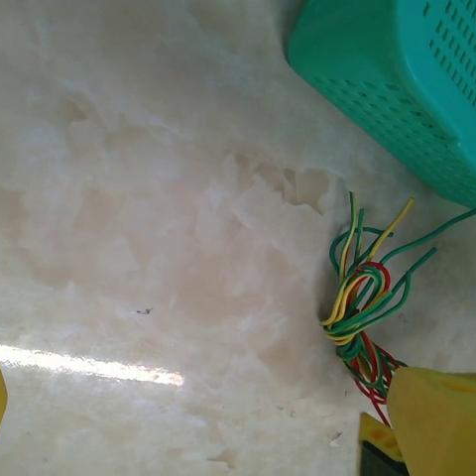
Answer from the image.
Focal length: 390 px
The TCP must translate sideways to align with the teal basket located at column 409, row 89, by 7.2cm right.
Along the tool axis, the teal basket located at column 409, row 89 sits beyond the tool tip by 7.3cm.
